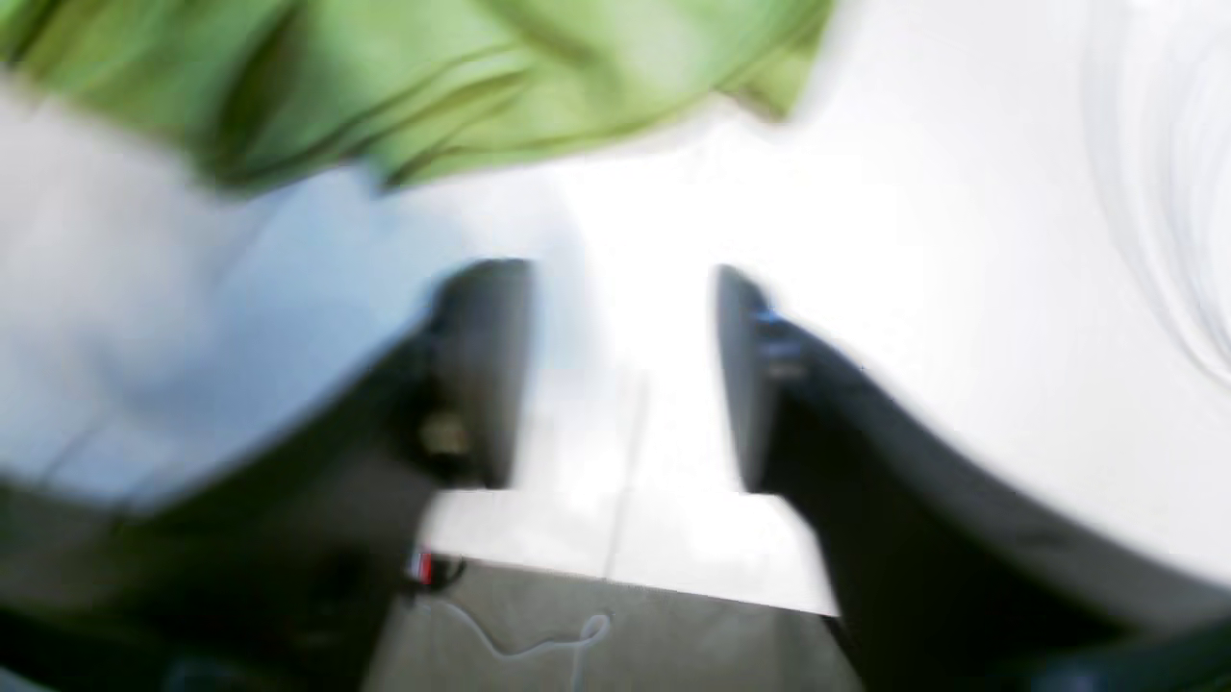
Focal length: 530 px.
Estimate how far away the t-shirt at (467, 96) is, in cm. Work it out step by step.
Real size ≈ 24.0 cm
Edge pixels: (58, 96), (798, 96)
Size in the image = 798 - 58 = 740 px
Distance from the camera = focal length * real size / size in the image = 530 * 24.0 / 740 = 17.2 cm
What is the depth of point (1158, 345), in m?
0.216
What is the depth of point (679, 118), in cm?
18.2
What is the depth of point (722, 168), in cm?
18.6
